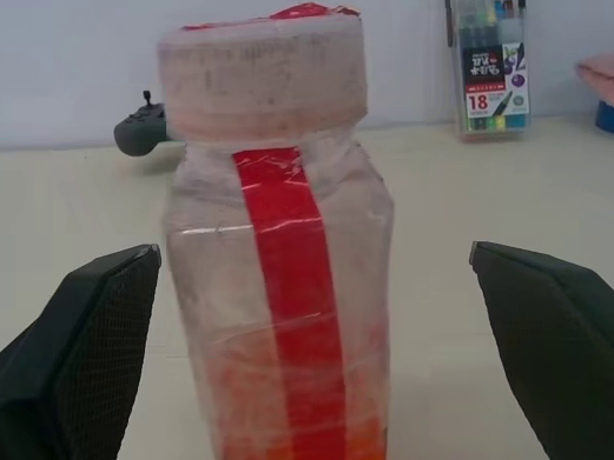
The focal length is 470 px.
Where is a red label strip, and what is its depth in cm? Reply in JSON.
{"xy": [283, 210], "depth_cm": 8.6}
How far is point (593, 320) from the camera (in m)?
0.065
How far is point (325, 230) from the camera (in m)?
0.088
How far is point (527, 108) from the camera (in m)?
0.499
